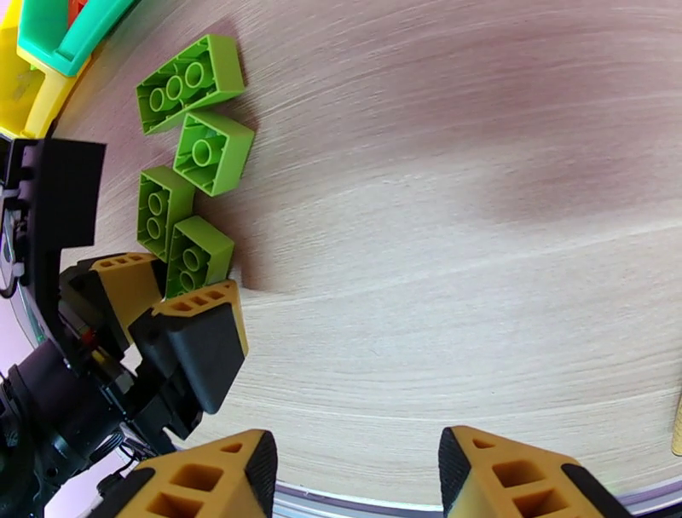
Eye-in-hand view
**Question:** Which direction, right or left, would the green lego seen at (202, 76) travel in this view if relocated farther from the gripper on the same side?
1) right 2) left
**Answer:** 2

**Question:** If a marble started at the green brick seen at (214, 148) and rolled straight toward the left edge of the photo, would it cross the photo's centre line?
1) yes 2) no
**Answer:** 2

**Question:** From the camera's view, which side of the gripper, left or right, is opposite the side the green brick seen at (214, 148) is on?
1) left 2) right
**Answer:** 2

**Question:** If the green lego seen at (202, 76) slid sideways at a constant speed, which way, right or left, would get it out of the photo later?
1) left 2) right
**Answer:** 2

